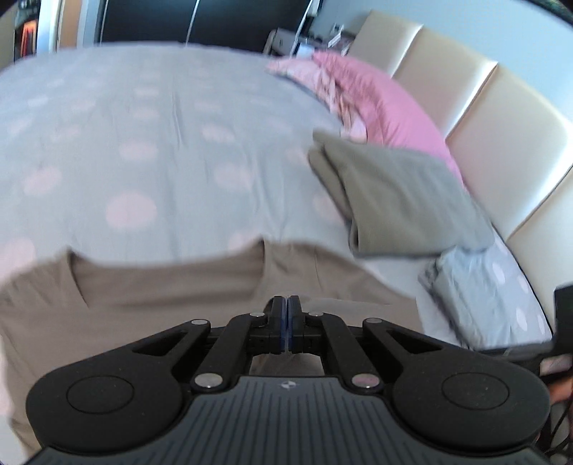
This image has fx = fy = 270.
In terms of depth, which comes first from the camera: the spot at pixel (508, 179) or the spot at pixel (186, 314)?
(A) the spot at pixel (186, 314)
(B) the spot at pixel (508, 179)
(A) the spot at pixel (186, 314)
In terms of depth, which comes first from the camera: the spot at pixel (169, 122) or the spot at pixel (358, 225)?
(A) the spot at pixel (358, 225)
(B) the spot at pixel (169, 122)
(A) the spot at pixel (358, 225)
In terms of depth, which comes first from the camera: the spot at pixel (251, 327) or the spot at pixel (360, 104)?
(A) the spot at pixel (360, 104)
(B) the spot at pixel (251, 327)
(B) the spot at pixel (251, 327)
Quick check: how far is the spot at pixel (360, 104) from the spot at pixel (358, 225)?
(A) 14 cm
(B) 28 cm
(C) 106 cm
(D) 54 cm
(D) 54 cm
